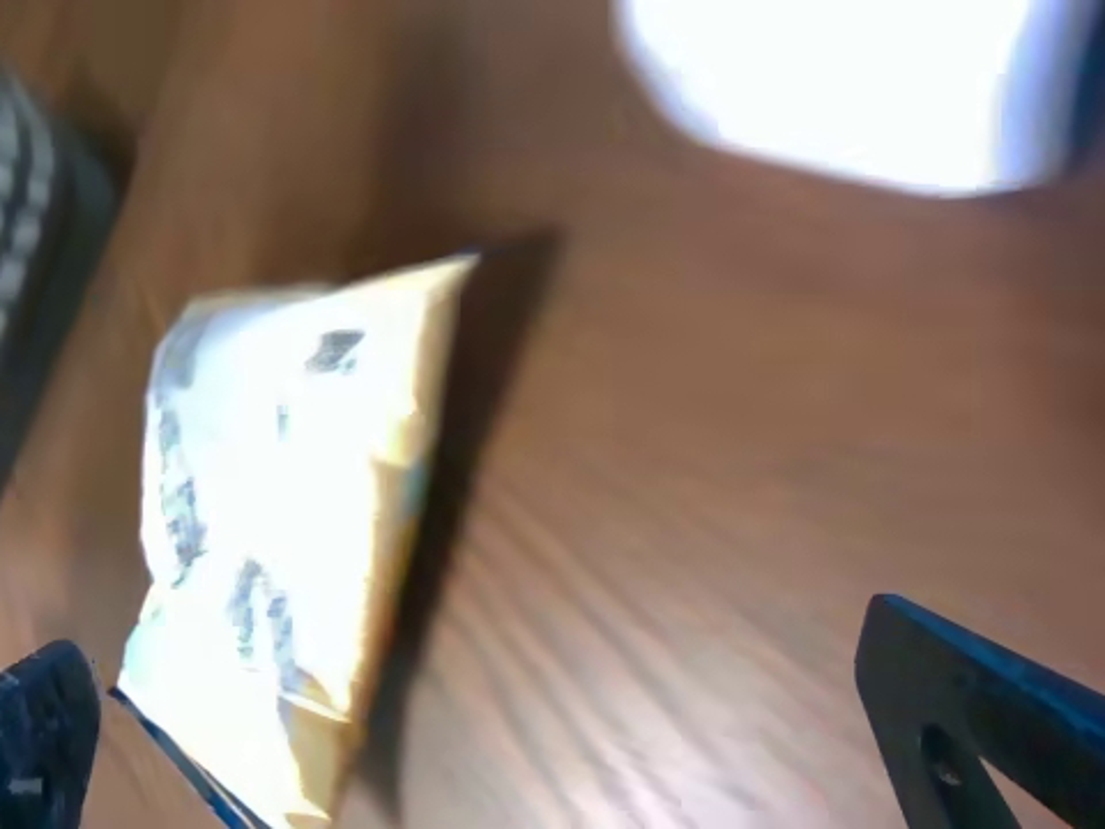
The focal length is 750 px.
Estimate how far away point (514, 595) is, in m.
0.244
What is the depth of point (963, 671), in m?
0.076
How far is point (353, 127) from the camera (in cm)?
34.4
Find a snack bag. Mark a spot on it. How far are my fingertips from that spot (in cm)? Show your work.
Where the fingertips would meet: pixel (452, 685), depth: about 9.5 cm
Snack bag: pixel (300, 371), depth: about 24.3 cm
Ahead = object depth - fingertip depth = 24.3 - 9.5 = 14.8 cm
Right of the fingertips: about -5.0 cm
Down from the fingertips: about -4.8 cm
Distance = sqrt(ahead^2 + right^2 + down^2) = sqrt(14.8^2 + (-5.0)^2 + (-4.8)^2) = 16.3 cm
